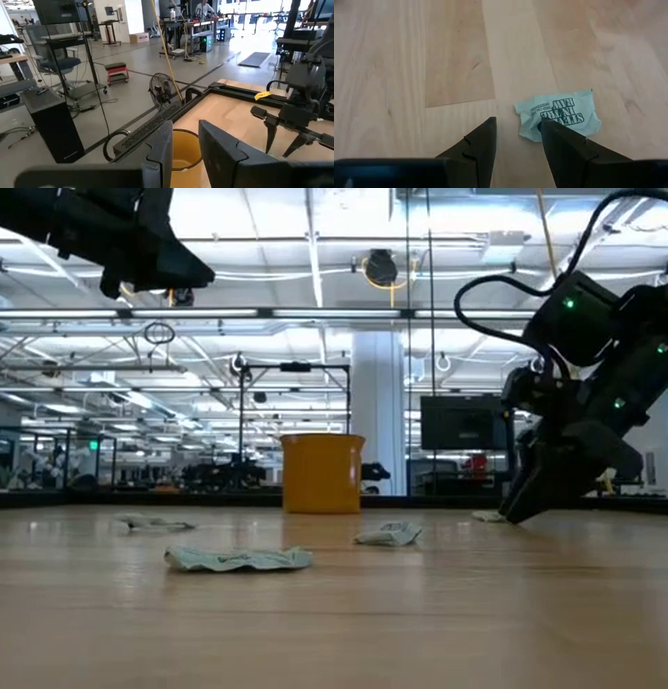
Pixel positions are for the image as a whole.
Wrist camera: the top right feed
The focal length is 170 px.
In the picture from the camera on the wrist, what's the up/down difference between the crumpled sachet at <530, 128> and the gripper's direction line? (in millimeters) 3 mm down relative to the gripper axis.
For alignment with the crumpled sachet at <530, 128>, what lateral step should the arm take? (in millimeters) 8 mm to the right or so.
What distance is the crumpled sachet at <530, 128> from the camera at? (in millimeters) Somewhere near 110 mm.
